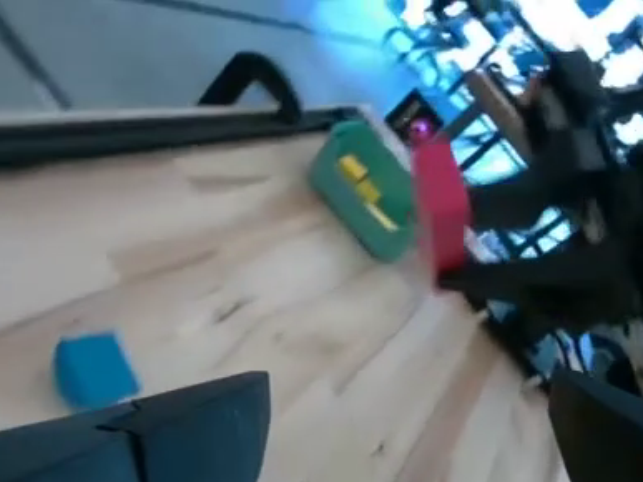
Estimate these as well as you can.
How much should the claw move across and up or down to aim at the red block at <444, 206>?
[A] right: 0.02 metres, down: 0.02 metres
[B] right: 0.02 metres, up: 0.02 metres

B

Sideways distance, fingertips to the small blue block at <97, 381>?
[A] left: 0.15 metres
[B] right: 0.15 metres

A

By how much should the gripper move forward to bring its tips level with the small blue block at <97, 381>?
[A] 0.32 metres
[B] 0.22 metres
[C] 0.47 metres
[D] 0.15 metres

D

How far in front of the tool tip does the red block at <444, 206> sit along the gripper's pointing direction, ignoring sideways offset?
[A] 0.46 metres
[B] 0.27 metres
[C] 0.16 metres
[D] 0.09 metres

D

